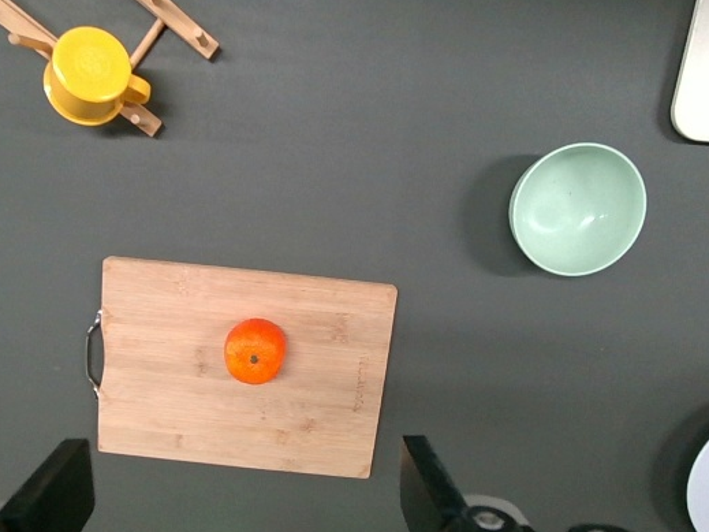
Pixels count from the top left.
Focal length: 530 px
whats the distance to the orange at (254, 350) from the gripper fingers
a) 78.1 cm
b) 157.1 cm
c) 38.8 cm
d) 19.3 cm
c)
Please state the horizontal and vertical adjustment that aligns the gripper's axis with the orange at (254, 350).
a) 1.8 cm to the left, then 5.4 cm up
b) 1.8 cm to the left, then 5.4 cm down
b)
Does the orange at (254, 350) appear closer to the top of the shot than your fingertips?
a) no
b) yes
b)
